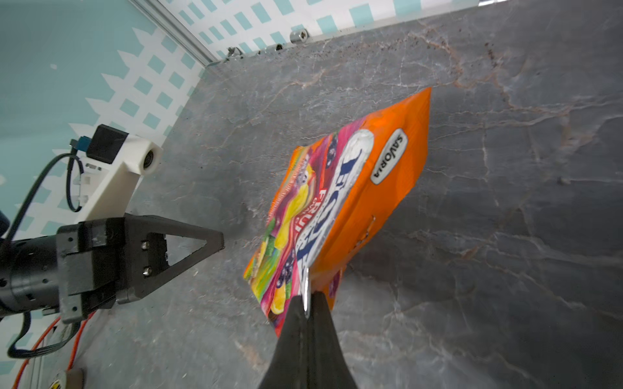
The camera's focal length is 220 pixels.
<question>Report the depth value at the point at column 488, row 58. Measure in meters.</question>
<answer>0.162 m</answer>
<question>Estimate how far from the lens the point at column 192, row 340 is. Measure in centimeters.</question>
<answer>23.1 cm</answer>
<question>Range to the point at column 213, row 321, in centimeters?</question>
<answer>22.5 cm</answer>
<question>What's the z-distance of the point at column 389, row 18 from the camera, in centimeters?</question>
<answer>27.6 cm</answer>
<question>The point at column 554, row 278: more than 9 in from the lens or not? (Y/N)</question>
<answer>N</answer>
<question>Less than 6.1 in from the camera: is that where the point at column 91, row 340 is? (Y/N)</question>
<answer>N</answer>
